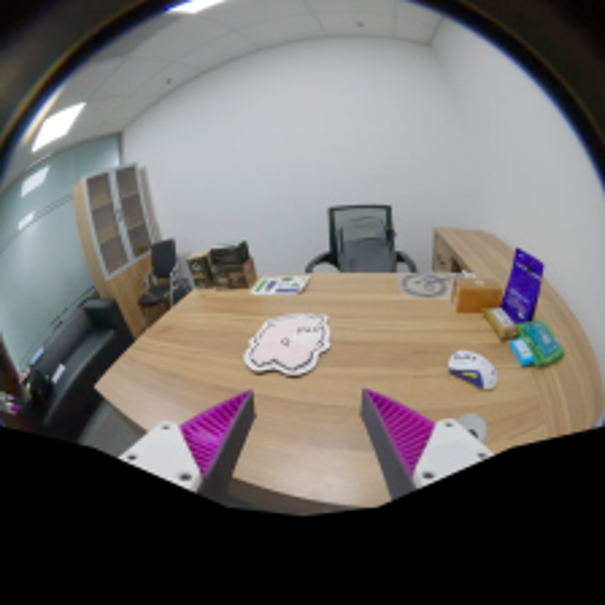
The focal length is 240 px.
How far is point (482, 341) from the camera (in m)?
0.430
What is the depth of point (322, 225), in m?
1.873
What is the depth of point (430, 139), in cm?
124.8
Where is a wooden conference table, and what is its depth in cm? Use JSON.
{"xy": [325, 406], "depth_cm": 38.5}
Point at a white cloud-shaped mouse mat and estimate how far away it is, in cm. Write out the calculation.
Pixel: (287, 341)
Edges: (249, 345), (328, 345)
Size in the image = 328 - 249 = 79 px
True size ≈ 18.7 cm
Depth = focal length · true size / size in the image = 240 · 18.7 / 79 = 56.8 cm
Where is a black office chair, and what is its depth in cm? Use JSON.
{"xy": [360, 239], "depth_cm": 133.8}
